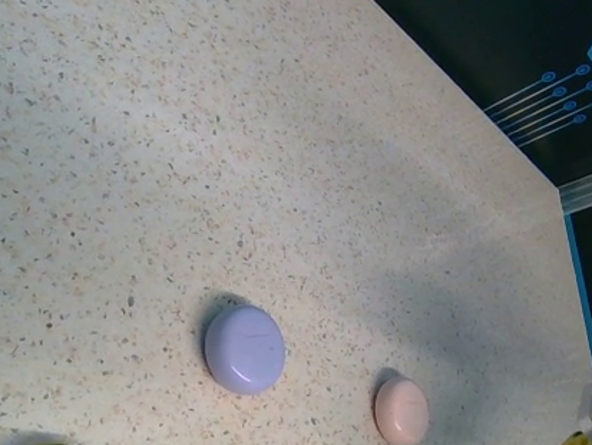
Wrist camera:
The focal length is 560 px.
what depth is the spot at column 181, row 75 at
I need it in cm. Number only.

36.1

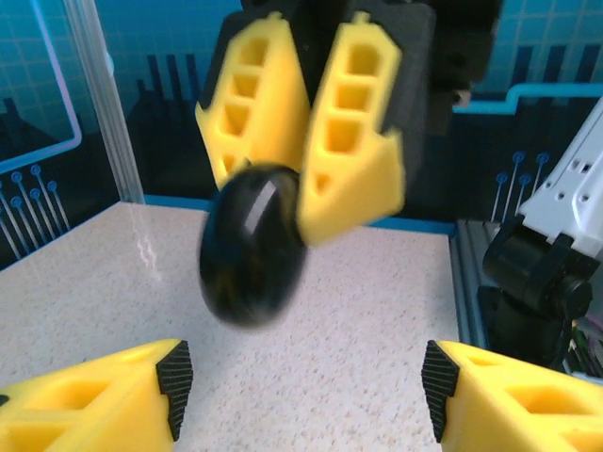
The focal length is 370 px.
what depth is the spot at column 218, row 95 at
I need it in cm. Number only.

11.7

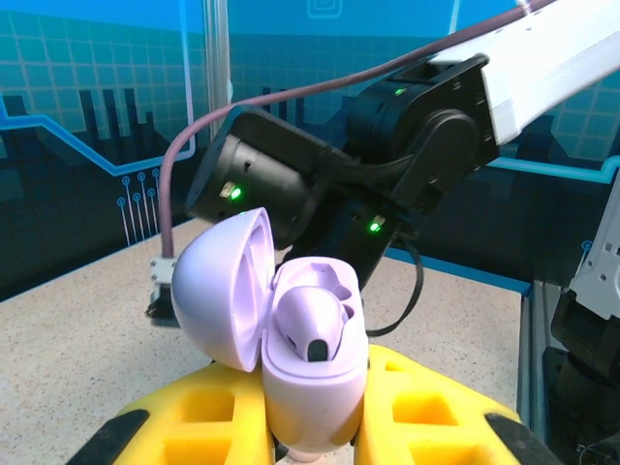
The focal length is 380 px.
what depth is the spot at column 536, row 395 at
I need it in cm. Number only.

44.8

